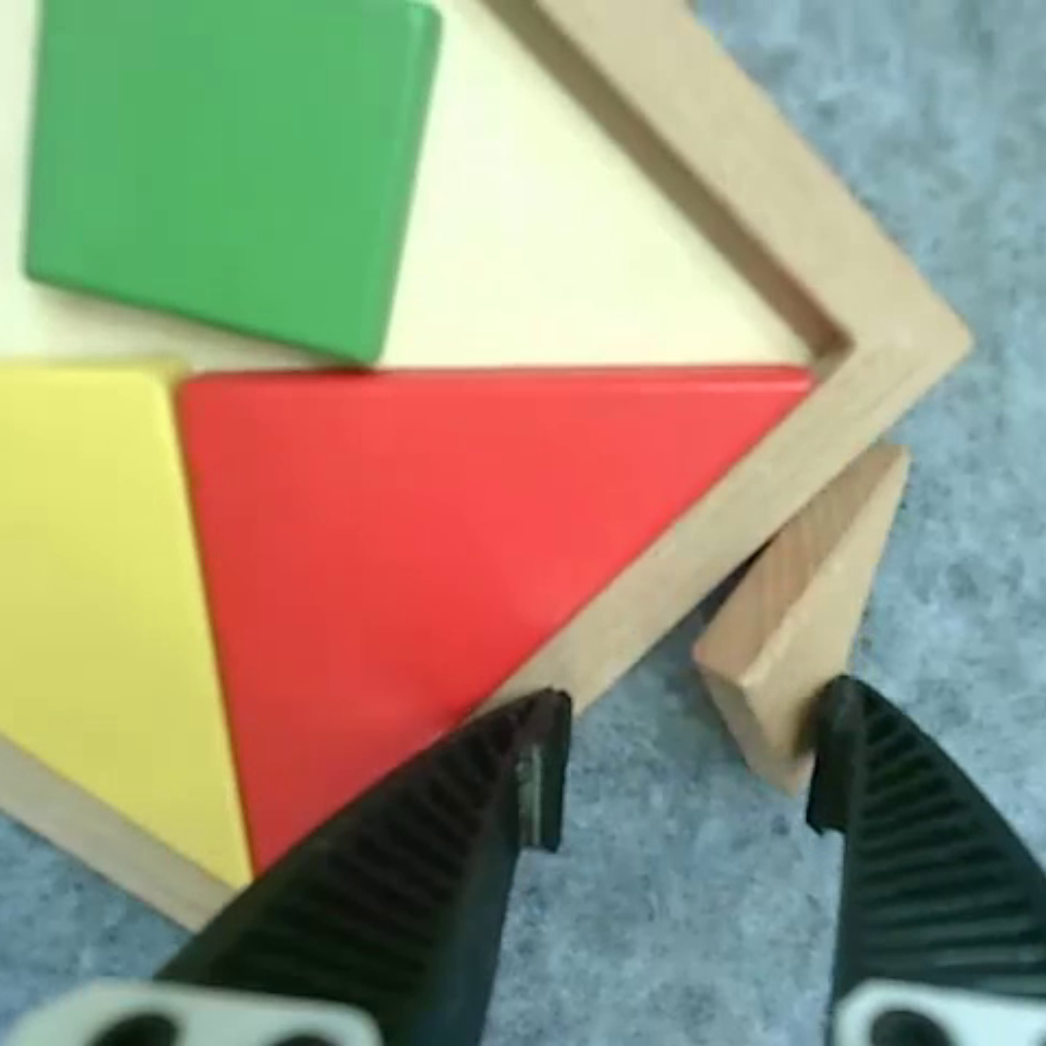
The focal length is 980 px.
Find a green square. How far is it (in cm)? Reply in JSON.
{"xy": [236, 164], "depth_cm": 9.4}
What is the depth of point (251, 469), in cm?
10.5
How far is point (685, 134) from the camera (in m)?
0.097
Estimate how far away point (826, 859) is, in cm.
13.5
